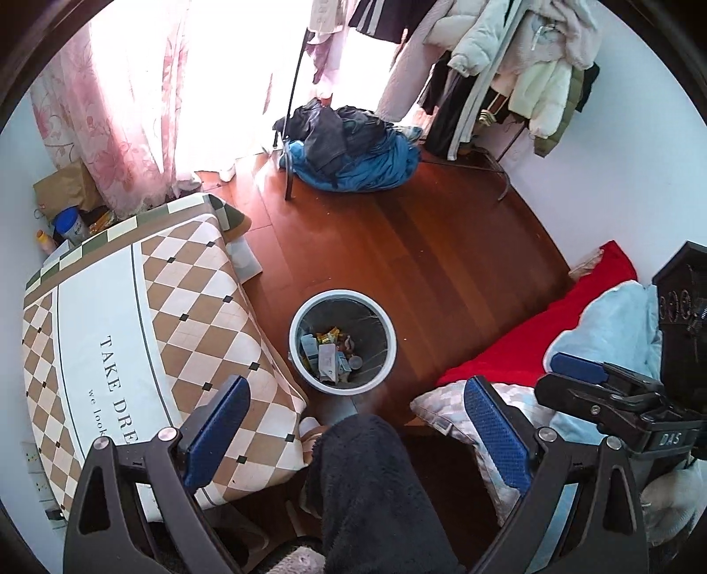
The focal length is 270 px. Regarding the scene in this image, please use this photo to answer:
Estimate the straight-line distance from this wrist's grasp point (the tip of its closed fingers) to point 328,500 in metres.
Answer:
0.306

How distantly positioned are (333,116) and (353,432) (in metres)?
1.103

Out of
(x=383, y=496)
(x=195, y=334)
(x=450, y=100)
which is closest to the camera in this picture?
(x=383, y=496)

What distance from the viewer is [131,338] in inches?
13.30

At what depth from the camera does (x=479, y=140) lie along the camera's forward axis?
5.173 ft

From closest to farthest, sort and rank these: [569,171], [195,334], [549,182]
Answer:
[195,334], [569,171], [549,182]

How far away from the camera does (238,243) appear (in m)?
0.741

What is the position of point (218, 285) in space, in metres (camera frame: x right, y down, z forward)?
(-0.233, -0.024, 0.419)

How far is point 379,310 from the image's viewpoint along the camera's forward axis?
2.184 feet

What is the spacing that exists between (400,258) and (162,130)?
42.93 inches

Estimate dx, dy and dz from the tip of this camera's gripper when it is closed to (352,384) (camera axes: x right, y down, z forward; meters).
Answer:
(-0.008, 0.179, 0.524)

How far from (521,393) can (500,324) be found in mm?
732

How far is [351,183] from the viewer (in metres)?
1.074

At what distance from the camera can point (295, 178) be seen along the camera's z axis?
115.3 centimetres

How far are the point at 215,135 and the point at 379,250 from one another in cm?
85.8

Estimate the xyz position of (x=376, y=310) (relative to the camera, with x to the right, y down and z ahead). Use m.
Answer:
(0.052, 0.027, 0.665)

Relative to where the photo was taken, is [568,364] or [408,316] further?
[408,316]

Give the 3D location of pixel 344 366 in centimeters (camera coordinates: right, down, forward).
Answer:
(-3.1, 19.2, 76.4)

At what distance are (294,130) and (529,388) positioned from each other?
4.123 ft

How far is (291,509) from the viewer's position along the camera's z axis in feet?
1.939

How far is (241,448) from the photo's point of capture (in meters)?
0.328

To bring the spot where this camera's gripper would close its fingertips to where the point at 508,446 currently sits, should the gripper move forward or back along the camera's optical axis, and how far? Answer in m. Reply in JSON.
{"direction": "back", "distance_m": 0.059}

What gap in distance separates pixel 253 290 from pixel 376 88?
1.151 metres

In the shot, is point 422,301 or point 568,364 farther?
point 422,301

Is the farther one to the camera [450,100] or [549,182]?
[549,182]

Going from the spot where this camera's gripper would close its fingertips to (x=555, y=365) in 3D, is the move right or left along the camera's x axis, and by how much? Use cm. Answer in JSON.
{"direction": "right", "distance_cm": 18.9}

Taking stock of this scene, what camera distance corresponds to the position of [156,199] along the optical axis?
0.877m
